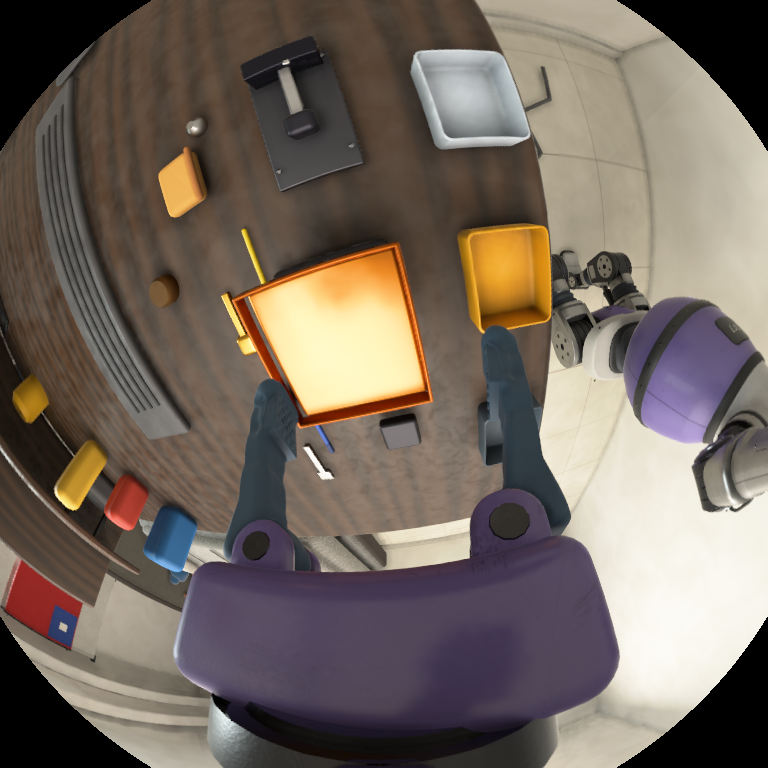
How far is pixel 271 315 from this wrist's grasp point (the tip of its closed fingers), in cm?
13.0

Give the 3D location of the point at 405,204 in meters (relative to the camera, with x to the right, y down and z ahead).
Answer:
(0.024, -0.201, 0.257)

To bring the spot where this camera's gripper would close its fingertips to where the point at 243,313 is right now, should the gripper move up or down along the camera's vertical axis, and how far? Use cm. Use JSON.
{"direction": "up", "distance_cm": 5.3}

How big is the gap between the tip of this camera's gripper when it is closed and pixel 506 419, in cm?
7.1

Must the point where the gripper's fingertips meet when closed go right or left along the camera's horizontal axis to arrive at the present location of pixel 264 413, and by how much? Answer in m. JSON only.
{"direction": "left", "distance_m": 0.053}

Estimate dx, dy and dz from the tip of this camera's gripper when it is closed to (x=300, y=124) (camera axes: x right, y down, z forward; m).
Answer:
(-0.081, -0.251, 0.034)

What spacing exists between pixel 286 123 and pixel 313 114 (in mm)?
28

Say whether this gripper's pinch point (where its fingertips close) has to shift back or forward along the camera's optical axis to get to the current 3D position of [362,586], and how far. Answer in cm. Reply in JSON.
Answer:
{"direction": "back", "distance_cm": 9.9}

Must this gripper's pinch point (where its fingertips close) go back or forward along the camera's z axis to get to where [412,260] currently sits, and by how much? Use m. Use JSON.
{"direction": "forward", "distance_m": 0.159}

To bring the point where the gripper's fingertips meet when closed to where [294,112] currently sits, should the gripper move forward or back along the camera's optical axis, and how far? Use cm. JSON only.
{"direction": "forward", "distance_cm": 2.8}

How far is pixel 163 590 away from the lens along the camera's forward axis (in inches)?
64.85

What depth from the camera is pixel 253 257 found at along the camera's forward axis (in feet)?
0.913

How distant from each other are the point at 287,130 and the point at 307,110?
0.097ft

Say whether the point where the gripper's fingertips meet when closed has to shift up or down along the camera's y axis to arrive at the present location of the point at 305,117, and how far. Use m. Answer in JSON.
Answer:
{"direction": "up", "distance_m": 0.257}

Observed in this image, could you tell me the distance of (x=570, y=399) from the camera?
1.525 meters

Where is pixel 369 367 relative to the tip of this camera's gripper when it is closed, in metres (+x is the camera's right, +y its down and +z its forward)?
(-0.012, -0.010, 0.104)

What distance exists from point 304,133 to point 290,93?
0.058 m

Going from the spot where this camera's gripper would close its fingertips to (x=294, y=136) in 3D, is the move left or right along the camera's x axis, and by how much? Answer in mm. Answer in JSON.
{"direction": "left", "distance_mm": 89}

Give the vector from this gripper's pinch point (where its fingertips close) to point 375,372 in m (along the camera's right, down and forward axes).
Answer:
(-0.006, -0.006, 0.107)

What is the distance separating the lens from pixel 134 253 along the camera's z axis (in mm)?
252
